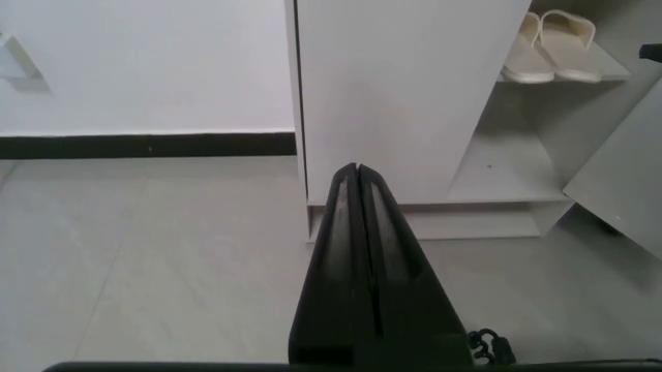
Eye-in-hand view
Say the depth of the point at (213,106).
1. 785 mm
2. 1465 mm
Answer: 1
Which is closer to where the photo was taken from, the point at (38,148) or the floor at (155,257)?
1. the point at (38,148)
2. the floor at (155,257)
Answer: 2
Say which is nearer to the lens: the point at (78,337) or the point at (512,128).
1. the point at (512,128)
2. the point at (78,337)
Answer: 2
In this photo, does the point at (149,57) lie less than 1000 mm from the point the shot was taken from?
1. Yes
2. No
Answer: 1
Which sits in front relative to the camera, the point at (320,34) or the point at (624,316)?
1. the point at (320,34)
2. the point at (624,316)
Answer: 1
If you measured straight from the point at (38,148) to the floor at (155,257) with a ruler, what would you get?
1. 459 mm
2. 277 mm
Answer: 1
